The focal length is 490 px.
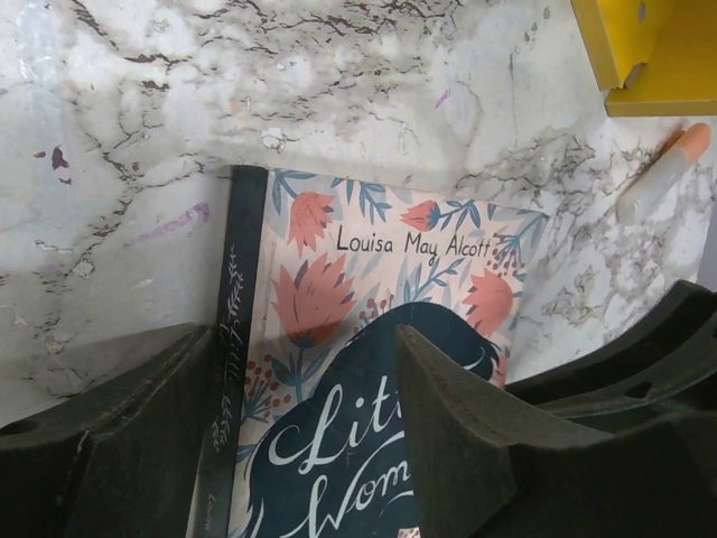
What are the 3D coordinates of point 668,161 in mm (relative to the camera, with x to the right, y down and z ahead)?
(220, -76, 358)

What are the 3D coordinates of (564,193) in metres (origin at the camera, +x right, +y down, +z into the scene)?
(0.118, -0.044, 0.288)

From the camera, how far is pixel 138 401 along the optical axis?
0.085m

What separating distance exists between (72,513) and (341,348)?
0.330ft

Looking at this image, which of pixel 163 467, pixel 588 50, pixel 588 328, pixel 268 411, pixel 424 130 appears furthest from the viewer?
pixel 588 328

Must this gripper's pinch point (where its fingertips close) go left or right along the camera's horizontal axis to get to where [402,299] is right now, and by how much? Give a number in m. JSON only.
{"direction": "right", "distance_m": 0.032}

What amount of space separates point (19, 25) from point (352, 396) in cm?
13.6

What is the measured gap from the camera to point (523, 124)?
0.243 meters

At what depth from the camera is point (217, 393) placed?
0.474 feet

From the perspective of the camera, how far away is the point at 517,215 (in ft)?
0.659

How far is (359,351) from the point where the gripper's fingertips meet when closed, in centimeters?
2.2

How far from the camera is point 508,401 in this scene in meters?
0.089

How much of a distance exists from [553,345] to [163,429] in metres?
0.289

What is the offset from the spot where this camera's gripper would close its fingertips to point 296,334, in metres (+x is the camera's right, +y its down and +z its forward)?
(-0.002, -0.001, -0.006)

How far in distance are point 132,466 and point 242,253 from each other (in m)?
0.070

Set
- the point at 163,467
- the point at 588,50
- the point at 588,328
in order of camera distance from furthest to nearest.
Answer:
the point at 588,328, the point at 588,50, the point at 163,467

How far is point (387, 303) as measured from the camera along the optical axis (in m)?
0.164

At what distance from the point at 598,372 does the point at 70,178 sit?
0.206 meters

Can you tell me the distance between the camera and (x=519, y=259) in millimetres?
208

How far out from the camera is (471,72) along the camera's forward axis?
0.681ft

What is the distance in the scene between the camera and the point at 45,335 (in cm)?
11.8

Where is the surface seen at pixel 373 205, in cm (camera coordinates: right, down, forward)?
(0.4, -1.9, 15.1)

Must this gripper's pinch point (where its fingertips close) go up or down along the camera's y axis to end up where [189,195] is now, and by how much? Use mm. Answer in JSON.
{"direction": "up", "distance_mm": 42}

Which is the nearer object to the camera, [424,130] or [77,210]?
[77,210]

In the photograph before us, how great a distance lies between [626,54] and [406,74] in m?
0.164

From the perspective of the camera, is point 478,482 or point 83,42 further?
point 83,42

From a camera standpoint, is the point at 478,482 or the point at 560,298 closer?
the point at 478,482
